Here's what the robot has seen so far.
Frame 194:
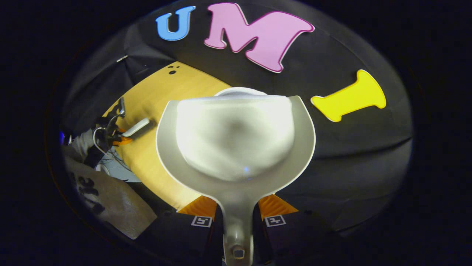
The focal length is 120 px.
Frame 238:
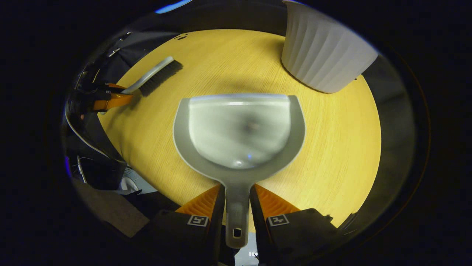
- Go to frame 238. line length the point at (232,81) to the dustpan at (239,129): 13.2 cm.
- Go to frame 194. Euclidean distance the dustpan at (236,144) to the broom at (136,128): 46.7 cm.
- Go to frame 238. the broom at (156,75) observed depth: 21.8 cm.
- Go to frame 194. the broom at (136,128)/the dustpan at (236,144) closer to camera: The dustpan.
